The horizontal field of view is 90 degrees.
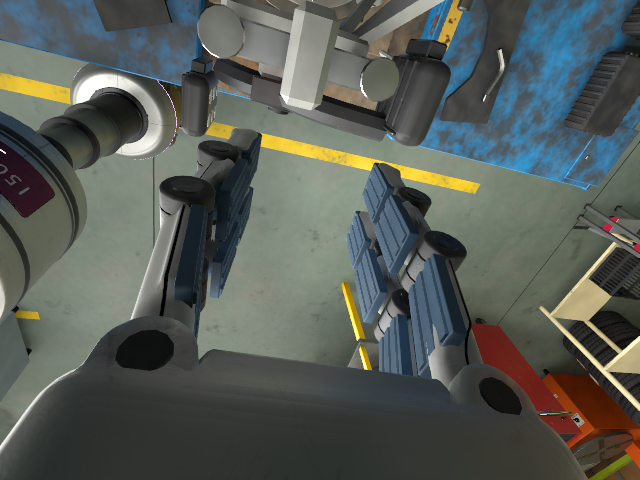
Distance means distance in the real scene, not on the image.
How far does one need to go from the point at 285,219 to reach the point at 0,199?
1.51 meters

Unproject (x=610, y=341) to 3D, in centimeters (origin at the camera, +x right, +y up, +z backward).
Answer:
(234.5, -81.9, -255.9)

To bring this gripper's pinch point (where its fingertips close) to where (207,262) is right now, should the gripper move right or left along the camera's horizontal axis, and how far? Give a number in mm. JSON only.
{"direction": "left", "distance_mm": 33}

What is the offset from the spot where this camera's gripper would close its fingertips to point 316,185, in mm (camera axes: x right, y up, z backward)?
(-15, 305, -1710)

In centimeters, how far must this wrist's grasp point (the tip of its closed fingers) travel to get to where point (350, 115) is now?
27.6

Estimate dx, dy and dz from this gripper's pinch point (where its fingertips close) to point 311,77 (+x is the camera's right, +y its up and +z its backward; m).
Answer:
(0.000, 0.096, -0.067)

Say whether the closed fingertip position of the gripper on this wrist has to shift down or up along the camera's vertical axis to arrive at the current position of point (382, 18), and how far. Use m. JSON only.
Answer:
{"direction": "up", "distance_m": 0.212}

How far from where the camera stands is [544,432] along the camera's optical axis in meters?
0.05

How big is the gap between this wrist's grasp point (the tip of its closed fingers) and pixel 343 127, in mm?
277

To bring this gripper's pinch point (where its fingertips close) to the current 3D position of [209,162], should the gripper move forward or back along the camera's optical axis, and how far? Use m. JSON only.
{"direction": "back", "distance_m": 0.034}

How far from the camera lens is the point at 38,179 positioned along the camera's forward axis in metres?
0.54

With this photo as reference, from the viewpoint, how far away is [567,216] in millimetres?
2238

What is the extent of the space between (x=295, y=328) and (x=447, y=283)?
2515 mm

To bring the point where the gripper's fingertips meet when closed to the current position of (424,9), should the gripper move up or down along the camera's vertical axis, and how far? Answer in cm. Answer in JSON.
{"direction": "up", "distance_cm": 19.4}

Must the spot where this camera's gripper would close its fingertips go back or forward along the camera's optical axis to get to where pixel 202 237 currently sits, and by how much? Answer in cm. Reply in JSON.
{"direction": "back", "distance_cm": 7.0}

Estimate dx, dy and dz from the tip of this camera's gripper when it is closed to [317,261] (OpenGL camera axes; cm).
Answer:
(-1.1, -16.1, -201.5)

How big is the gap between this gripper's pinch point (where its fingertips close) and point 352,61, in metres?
0.16

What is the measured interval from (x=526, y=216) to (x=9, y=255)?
255.9 centimetres

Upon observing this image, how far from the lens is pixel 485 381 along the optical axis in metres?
0.06

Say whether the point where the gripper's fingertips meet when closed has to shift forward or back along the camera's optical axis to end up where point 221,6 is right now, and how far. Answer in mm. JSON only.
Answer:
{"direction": "forward", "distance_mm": 62}
